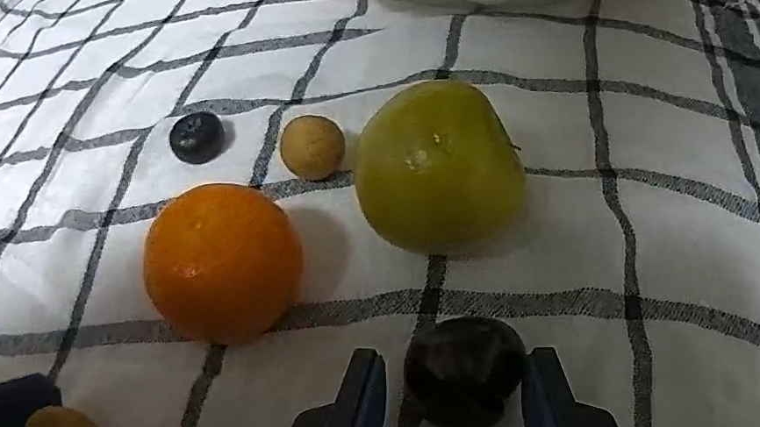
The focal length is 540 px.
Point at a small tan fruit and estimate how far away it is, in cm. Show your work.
Position in the image: (312, 145)
Edges: (311, 114), (313, 181)
Size in the image = √((313 - 311)² + (181 - 114)²) = 67 px
Actual size ≈ 2.3 cm
Depth = focal length · actual size / size in the image = 540 · 2.3 / 67 = 18.5 cm
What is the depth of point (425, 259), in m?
0.159
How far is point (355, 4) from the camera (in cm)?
26.1
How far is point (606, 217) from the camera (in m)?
0.166
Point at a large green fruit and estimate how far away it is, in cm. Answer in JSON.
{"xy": [440, 165], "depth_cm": 13.3}
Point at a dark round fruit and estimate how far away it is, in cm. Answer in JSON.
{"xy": [466, 373], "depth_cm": 11.4}
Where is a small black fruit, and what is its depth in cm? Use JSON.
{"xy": [197, 138], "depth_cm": 18.7}
